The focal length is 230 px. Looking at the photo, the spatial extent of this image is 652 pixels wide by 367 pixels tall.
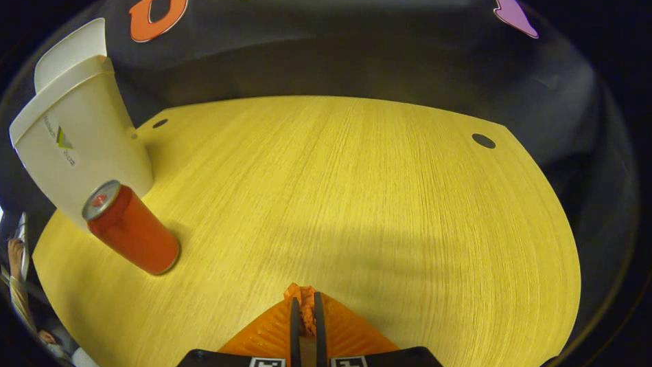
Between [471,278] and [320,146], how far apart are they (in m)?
0.293

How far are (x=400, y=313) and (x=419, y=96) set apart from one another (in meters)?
0.504

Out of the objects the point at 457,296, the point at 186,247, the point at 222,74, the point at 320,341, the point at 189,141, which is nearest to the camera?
the point at 320,341

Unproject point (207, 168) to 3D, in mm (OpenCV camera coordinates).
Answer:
(-187, -32, 314)

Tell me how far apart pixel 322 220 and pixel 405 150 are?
194 millimetres

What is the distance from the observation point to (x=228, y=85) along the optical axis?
19.80 inches

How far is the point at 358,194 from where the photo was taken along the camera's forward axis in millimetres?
263

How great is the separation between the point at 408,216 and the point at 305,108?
34.5cm

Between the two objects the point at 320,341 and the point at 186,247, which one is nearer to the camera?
the point at 320,341

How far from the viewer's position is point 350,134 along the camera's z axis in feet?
1.211

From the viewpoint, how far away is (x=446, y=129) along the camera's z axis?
0.394m

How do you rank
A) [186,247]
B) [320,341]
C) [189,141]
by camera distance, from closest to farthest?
[320,341], [186,247], [189,141]

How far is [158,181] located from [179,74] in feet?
1.396

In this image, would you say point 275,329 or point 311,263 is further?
point 311,263

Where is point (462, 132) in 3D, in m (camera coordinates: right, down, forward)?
(0.290, -0.130, 0.391)

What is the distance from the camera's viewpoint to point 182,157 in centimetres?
34.4

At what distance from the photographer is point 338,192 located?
0.266 metres

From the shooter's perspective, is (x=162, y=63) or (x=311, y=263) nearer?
(x=311, y=263)

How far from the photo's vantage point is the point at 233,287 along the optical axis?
0.570 ft

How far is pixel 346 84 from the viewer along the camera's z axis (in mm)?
474

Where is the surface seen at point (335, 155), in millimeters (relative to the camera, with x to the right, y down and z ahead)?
(14, -47, 324)

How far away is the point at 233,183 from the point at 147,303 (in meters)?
0.212

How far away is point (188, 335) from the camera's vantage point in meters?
0.127
